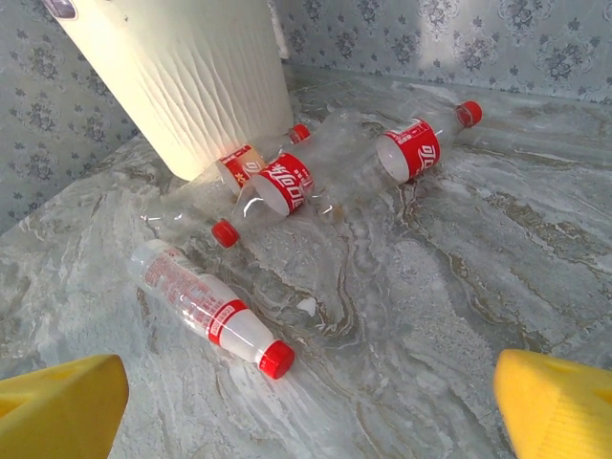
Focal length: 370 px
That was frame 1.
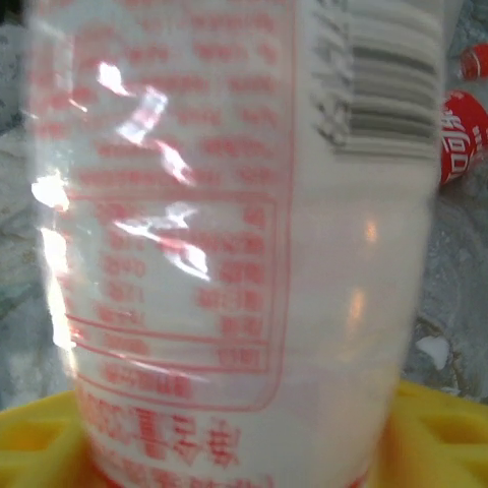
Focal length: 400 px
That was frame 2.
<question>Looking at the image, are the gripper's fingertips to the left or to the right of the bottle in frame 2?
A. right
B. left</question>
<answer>B.</answer>
